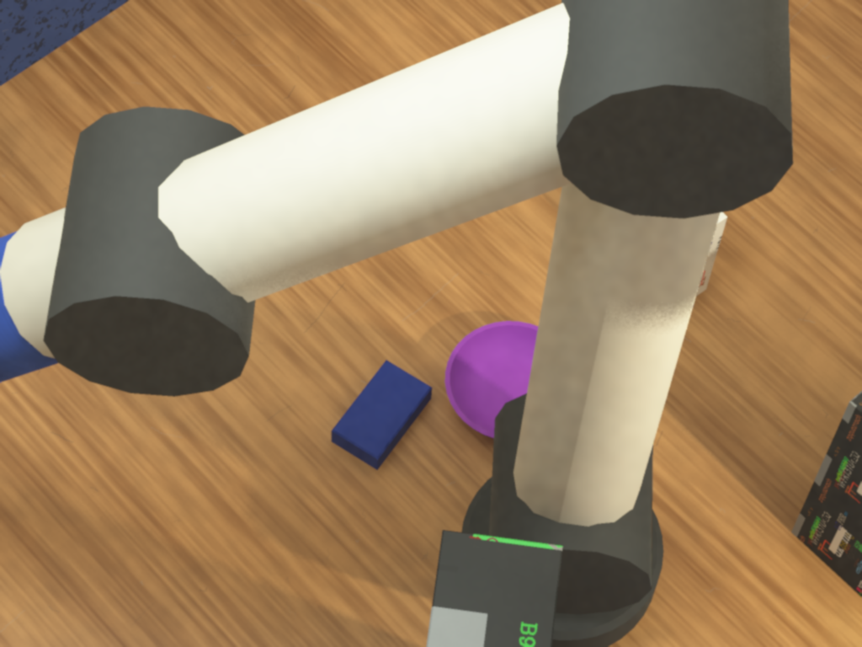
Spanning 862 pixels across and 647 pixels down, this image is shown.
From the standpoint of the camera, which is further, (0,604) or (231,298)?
(0,604)

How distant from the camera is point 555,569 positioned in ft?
3.552

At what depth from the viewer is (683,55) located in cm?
80.9

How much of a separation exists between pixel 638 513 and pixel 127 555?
1.038 ft

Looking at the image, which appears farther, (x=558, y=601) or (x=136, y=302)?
(x=558, y=601)

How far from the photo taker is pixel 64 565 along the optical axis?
4.266 ft

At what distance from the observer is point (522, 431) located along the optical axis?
1159 mm

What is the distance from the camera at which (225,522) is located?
1318mm

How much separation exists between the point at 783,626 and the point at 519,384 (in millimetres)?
221

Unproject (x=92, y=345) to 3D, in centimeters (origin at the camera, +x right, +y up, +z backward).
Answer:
(-15.1, -1.0, -97.1)

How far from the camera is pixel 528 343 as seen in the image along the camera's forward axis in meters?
1.375

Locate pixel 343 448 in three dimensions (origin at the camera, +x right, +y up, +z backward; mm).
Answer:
(-54, -77, -1344)

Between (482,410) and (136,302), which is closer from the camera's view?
(136,302)

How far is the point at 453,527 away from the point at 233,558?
0.134 m

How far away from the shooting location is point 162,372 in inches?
38.94

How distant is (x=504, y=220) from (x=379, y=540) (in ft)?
0.801

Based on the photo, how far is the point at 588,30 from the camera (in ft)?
2.744
